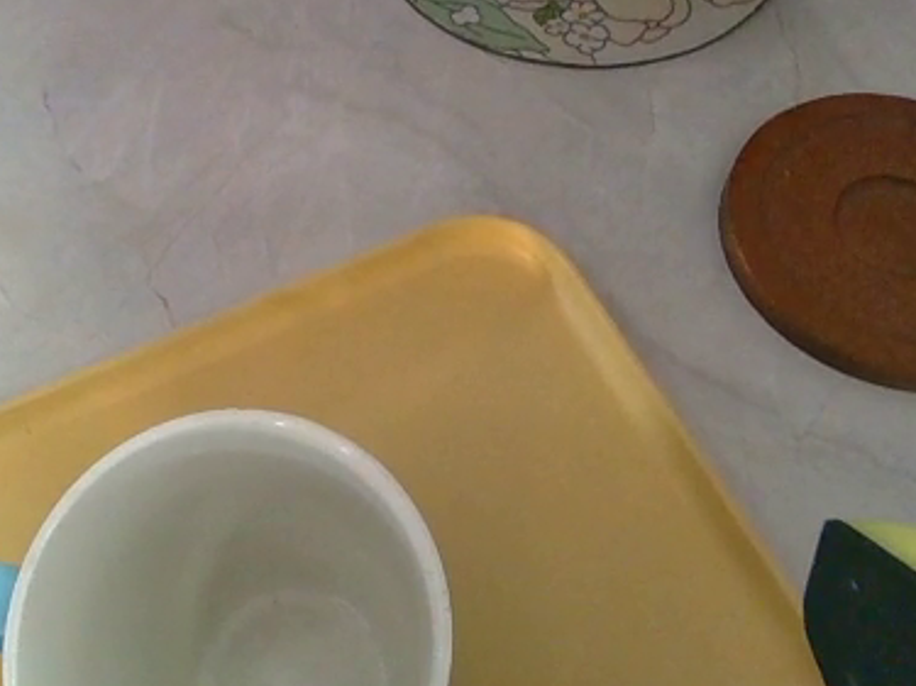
Measured horizontally, which side edge of the photo is a longer distance from the cup: right or left? -> right
To slide the cup away from the centre of the photo, which side of it should I push, left or right? -> right
